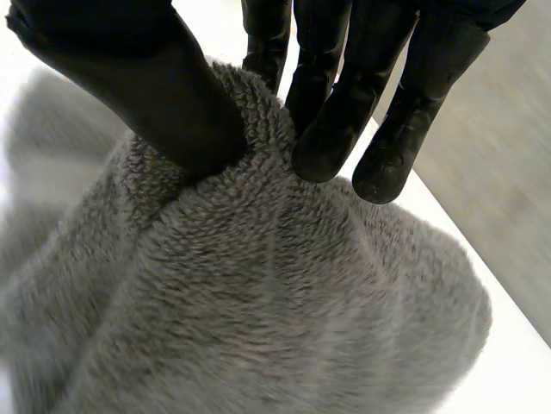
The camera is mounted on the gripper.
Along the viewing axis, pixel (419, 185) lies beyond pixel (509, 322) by 0.163 m.
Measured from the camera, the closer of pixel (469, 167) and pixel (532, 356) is pixel (532, 356).
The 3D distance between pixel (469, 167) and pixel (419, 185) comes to 0.094 m.
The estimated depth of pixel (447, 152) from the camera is 0.674 m.
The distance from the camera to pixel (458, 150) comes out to 0.659 m.
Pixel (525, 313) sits 0.560 m from the camera.
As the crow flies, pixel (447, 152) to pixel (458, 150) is 0.021 m.
